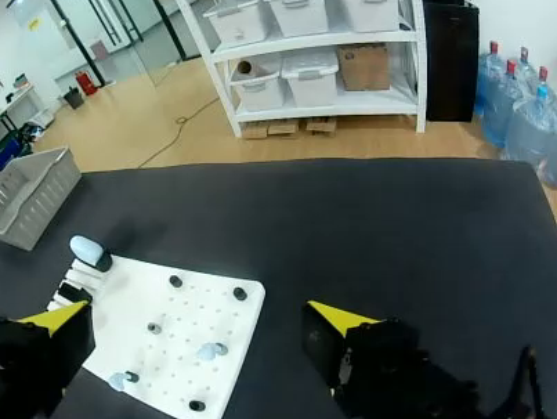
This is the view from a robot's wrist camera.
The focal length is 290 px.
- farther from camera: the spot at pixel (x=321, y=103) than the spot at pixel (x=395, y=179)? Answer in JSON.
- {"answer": true}
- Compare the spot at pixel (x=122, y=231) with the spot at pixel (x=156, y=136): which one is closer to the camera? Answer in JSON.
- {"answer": "spot at pixel (x=122, y=231)"}
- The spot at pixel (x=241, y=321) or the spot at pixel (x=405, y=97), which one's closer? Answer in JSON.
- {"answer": "spot at pixel (x=241, y=321)"}
